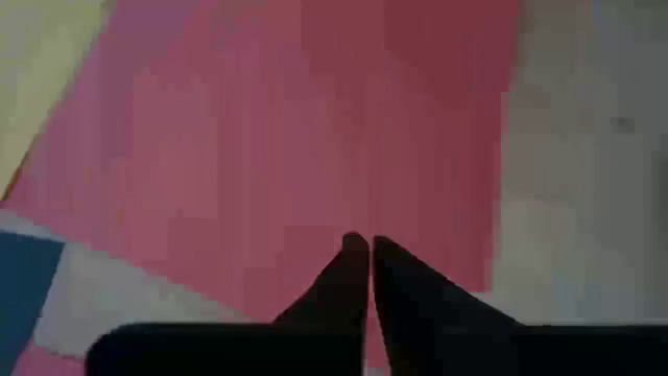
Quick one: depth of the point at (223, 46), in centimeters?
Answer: That's 26.6 cm.
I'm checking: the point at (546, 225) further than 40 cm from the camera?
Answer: no
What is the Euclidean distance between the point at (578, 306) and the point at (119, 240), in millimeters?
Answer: Around 277 mm.
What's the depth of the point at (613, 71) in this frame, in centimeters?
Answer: Around 21.1 cm.
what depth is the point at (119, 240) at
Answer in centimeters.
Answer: 22.5 cm.
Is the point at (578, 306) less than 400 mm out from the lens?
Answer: yes
